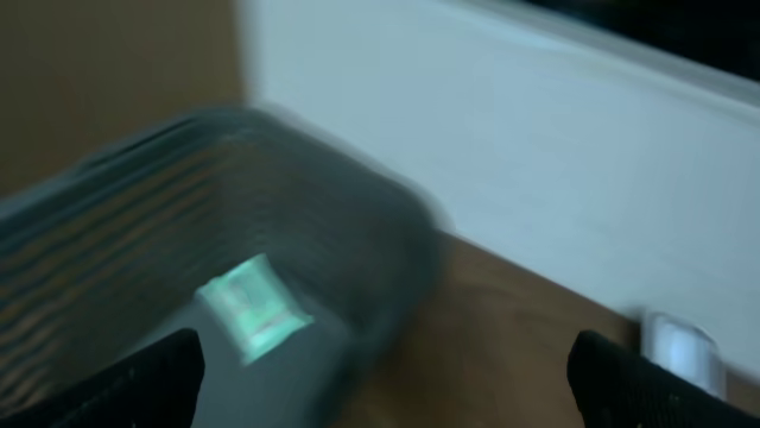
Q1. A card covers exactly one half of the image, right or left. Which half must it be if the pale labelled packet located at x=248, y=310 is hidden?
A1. left

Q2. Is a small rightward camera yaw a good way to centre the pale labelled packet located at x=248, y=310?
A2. no

